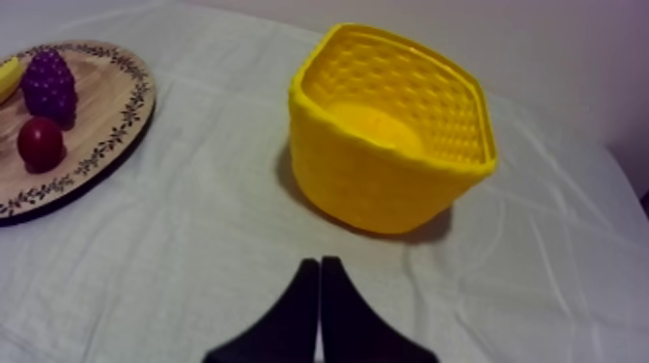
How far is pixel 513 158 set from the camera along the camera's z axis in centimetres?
50.2

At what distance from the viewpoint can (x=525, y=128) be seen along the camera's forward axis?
22.78 inches

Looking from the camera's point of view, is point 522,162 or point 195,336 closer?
point 195,336

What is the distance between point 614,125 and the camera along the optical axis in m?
0.635

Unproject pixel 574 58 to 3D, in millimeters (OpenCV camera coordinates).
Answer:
(440, -230, 561)

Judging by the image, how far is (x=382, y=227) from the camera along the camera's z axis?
324 mm

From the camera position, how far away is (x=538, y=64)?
582 mm

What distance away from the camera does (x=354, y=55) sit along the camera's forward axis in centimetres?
40.7

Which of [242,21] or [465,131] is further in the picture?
[242,21]

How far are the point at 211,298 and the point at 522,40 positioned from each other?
0.612 metres

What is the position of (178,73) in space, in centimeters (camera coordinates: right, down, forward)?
(-19.2, -13.4, 41.7)

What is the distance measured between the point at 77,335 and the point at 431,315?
27.7cm

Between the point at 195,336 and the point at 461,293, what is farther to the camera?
the point at 461,293

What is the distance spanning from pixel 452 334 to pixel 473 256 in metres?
0.096

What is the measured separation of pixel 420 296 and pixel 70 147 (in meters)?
0.353

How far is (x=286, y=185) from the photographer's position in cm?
34.8

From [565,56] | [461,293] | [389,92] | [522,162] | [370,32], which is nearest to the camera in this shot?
[461,293]

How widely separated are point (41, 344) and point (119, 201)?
13.9cm

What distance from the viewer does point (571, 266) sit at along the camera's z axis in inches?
15.22

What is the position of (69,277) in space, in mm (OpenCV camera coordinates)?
(-199, 71, 223)

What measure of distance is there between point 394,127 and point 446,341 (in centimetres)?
25.9

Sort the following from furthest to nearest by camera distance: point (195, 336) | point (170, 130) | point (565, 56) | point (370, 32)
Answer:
1. point (565, 56)
2. point (370, 32)
3. point (170, 130)
4. point (195, 336)

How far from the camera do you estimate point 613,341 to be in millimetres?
324
